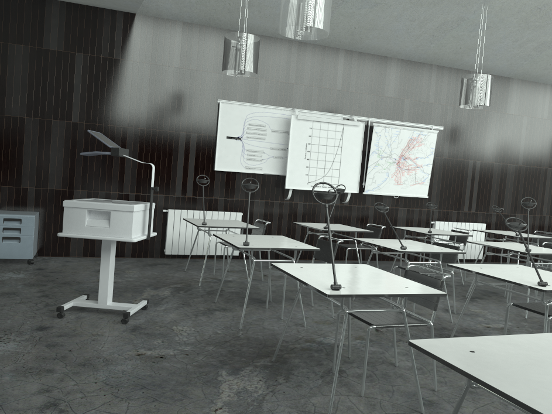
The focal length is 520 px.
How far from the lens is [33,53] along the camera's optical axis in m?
6.51

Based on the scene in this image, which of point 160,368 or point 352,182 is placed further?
point 352,182

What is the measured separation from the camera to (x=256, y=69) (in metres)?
5.24

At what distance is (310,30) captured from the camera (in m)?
3.69

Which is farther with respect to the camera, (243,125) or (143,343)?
(243,125)

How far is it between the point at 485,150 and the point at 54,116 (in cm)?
684

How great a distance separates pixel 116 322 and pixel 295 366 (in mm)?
1541

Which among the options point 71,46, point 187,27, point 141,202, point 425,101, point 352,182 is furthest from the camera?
point 425,101

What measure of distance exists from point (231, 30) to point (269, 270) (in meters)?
4.05

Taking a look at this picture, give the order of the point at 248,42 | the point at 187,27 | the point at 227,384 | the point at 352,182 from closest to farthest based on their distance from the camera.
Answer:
1. the point at 227,384
2. the point at 248,42
3. the point at 187,27
4. the point at 352,182

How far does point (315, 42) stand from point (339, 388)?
5.86m

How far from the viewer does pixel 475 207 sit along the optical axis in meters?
8.93

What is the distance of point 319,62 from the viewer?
7803 millimetres

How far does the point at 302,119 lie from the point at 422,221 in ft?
9.06

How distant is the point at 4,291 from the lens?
477 cm

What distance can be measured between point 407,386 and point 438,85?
6469 mm

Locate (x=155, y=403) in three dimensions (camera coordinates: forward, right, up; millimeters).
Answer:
(2710, -627, -1020)

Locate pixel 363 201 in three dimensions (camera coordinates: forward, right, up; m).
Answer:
(8.19, 1.38, 0.08)

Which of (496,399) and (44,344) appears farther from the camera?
(44,344)

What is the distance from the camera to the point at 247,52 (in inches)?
202

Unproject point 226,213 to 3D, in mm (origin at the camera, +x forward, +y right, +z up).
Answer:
(7376, -706, -91)

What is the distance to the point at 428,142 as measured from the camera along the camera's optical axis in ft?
27.3

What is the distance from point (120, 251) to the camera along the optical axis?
7.02 m
